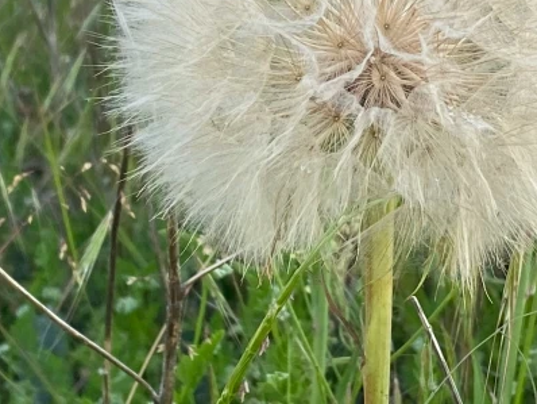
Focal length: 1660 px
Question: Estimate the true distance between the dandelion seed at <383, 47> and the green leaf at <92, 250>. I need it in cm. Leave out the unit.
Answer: 9.6

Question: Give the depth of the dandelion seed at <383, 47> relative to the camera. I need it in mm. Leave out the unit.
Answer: 301

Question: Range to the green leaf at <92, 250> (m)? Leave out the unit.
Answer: 0.358

